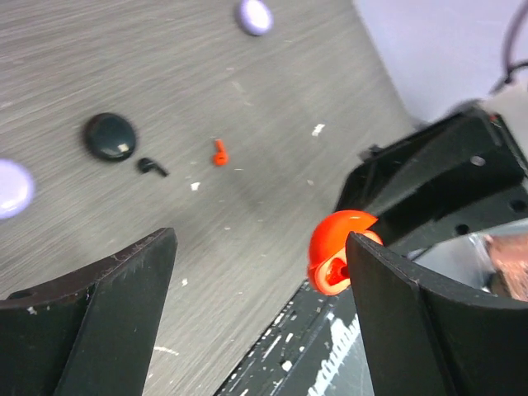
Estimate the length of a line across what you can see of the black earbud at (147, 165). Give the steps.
Real span: about 2.8 cm
Endpoints: (137, 164), (164, 169)
Span in pixels = sqrt((164 - 137)^2 + (169 - 164)^2) = 27 px
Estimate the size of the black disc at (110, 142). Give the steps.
Real span: about 4.6 cm
Endpoints: (110, 113), (110, 160)
Span in pixels = 160 - 113 = 47 px
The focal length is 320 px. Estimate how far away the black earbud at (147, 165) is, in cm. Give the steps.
Depth = focal length * real span / span in pixels = 320 * 2.8 / 27 = 33.2 cm
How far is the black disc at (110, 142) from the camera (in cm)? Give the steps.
Depth = focal length * real span / span in pixels = 320 * 4.6 / 47 = 31.3 cm
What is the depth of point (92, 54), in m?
0.325
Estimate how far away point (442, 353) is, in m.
0.070
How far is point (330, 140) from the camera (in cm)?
52.4
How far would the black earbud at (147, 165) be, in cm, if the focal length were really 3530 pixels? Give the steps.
Depth = focal length * real span / span in pixels = 3530 * 2.8 / 27 = 366.1 cm
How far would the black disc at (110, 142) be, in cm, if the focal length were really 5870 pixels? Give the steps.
Depth = focal length * real span / span in pixels = 5870 * 4.6 / 47 = 574.5 cm
